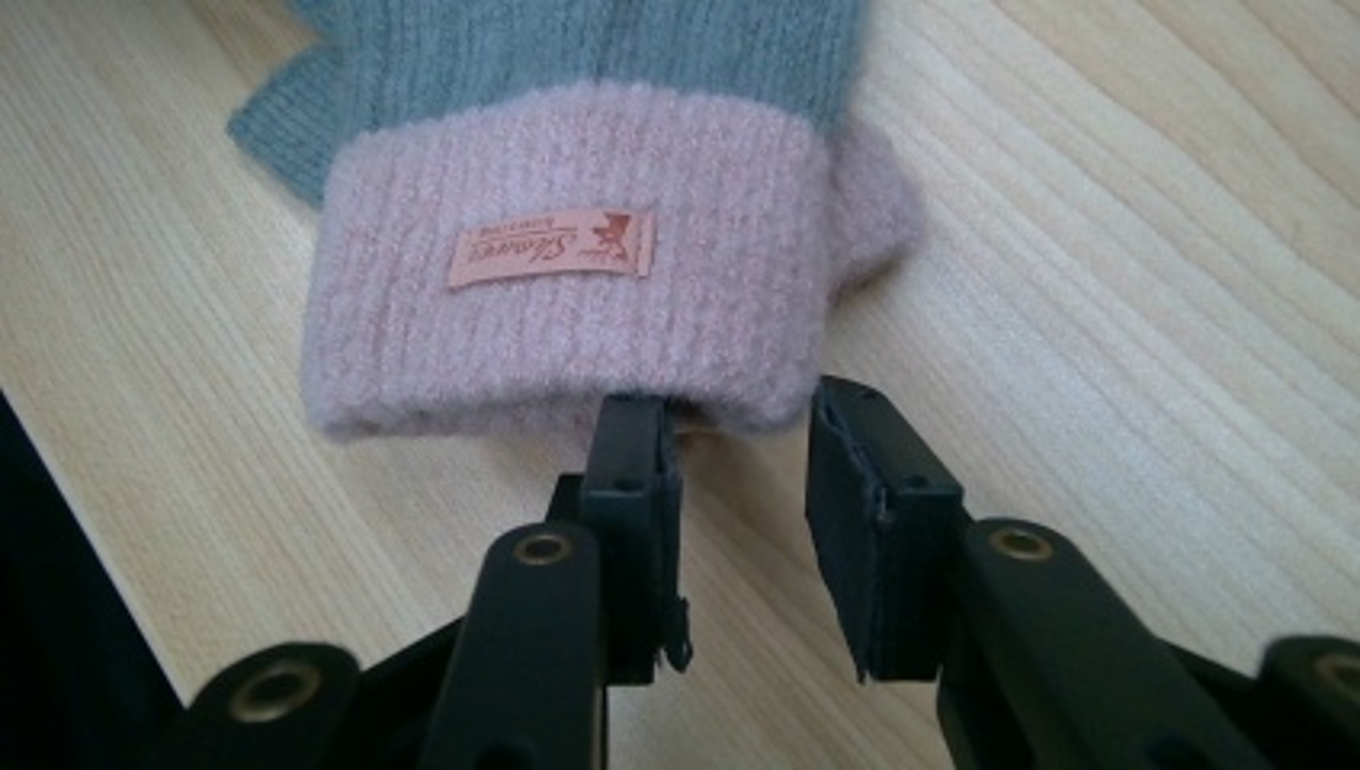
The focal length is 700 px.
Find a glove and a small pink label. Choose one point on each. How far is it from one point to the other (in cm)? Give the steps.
Glove: at (431, 360), depth ≈ 11.0 cm
Small pink label: at (582, 239), depth ≈ 11.1 cm
Difference in the image plane ≈ 3.1 cm
Depth difference = 11.1 − 11.0 = 0.1 cm
Total distance = √(difference in the image plane² + depth difference²) = √(3.1² + 0.1²) = 3.1 cm
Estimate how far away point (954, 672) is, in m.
0.071
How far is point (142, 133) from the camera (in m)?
0.158
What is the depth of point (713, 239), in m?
0.112
